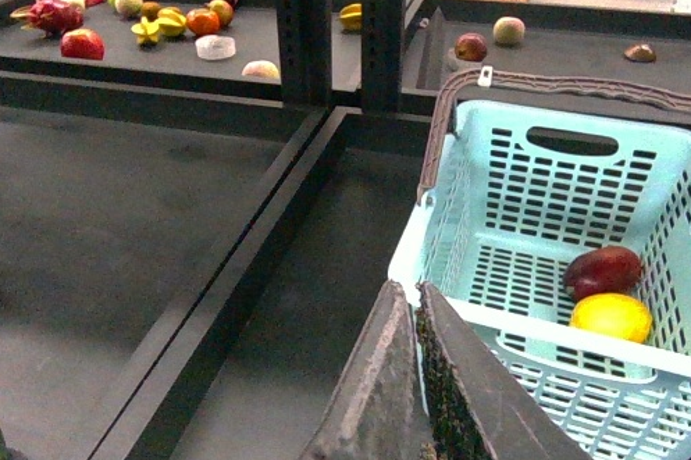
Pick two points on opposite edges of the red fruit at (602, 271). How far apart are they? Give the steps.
Real size ≈ 9.4 cm
Edges: (564, 278), (642, 264)
Apparent size = sqrt((642 - 564)^2 + (278 - 264)^2) = 79 px
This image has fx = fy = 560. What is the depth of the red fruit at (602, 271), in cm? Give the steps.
Depth = focal length * real size / apparent size = 560 * 9.4 / 79 = 66.6 cm
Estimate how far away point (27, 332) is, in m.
0.62
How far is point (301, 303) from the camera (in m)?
0.66
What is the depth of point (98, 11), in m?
1.77
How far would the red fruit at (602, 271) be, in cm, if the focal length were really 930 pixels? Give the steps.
Depth = focal length * real size / apparent size = 930 * 9.4 / 79 = 110.7 cm
